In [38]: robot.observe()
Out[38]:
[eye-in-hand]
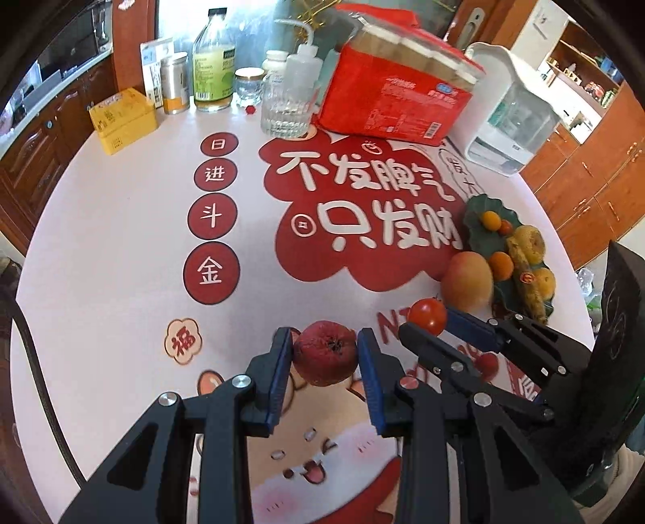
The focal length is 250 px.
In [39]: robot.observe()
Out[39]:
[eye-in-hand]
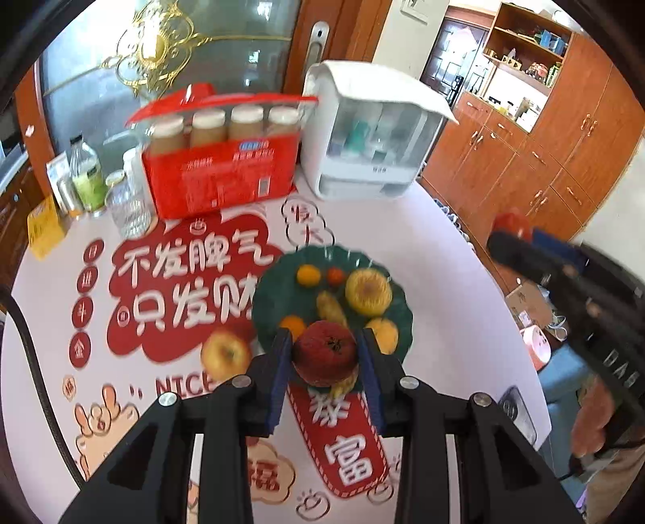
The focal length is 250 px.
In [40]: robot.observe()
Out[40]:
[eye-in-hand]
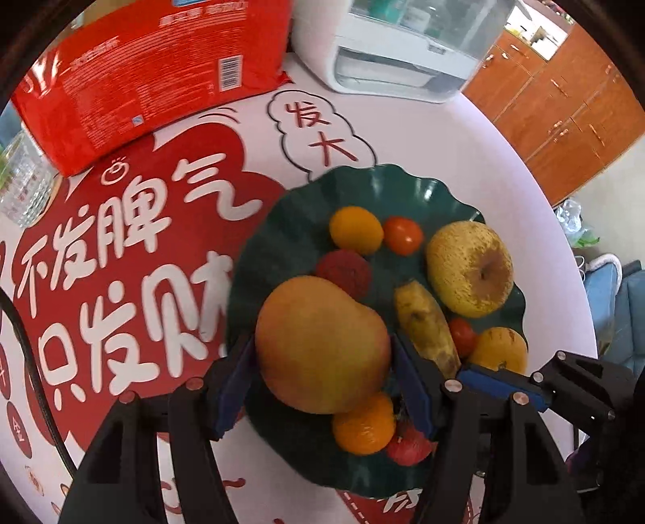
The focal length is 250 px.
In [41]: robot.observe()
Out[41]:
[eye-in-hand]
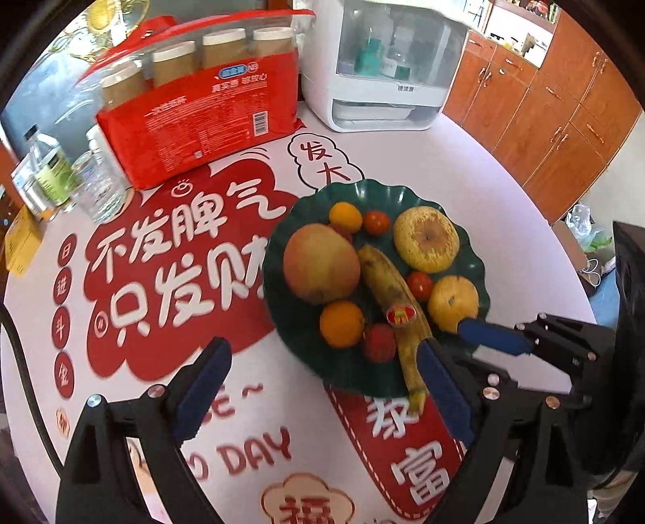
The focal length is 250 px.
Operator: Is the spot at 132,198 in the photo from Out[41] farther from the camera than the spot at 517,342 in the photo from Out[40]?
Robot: Yes
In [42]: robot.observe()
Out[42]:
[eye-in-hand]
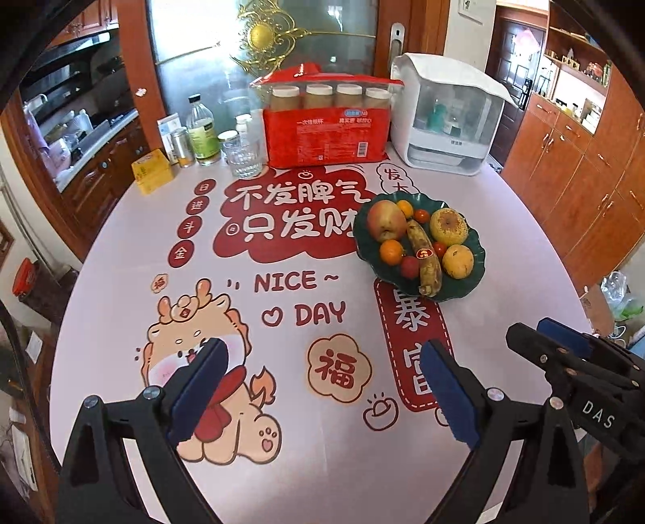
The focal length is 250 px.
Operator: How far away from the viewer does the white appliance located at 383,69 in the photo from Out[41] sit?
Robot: 28.0 cm
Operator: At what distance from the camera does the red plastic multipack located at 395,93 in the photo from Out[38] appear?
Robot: 29.1 cm
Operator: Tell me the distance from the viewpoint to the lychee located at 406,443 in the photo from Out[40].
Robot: 11.0 cm
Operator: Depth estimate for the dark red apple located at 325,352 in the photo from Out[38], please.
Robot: 11.0 cm
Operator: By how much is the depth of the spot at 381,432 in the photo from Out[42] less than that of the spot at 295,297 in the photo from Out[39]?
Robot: 12.3 cm
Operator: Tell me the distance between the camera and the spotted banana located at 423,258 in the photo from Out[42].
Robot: 34.9 cm
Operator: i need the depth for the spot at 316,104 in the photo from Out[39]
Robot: 38.6 cm
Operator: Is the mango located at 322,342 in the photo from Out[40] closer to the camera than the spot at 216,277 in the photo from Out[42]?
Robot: Yes
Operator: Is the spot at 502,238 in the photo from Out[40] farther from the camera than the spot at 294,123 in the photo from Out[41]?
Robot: No
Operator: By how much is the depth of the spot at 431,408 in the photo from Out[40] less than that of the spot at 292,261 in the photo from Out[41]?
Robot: 12.6 cm
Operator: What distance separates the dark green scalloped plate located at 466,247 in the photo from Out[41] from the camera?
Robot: 25.7 cm
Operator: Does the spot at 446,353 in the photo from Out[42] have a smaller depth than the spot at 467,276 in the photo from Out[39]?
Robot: Yes
